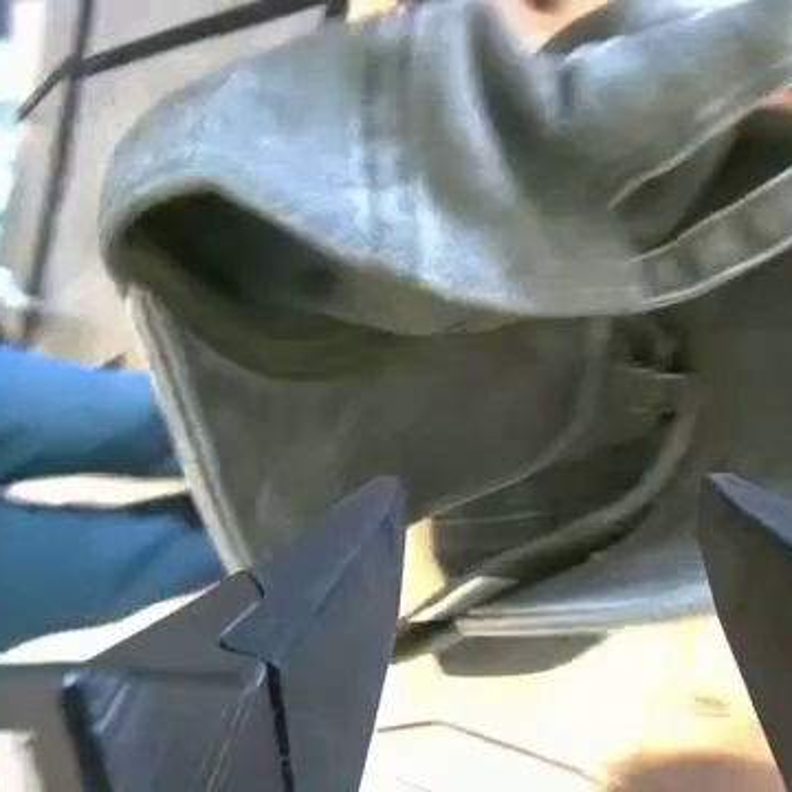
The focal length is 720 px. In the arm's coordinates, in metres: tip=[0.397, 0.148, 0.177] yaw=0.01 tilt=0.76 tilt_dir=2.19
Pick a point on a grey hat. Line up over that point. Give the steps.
Grey hat: pixel (524, 287)
Going straight down, the gripper lands at: (763, 548)
Error right in the picture ≈ -0.024 m
Error up in the picture ≈ 0.055 m
Picture right, in the arm's axes = (cos(yaw), sin(yaw)) = (cos(0.01), sin(0.01)) = (1.000, 0.010)
Picture up, in the arm's axes = (-sin(yaw), cos(yaw)) = (-0.010, 1.000)
Move = error right × picture right + error up × picture up = -0.024 × (1.000, 0.010) + 0.055 × (-0.010, 1.000) = (-0.025, 0.055) m
New position = tip + move = (0.397, 0.148) + (-0.025, 0.055) = (0.372, 0.203) m
Distance to move = √((-0.025)² + 0.055²) = 0.060 m
Lined up already (within 0.02 m)? 0.060 ≥ 0.02, so no
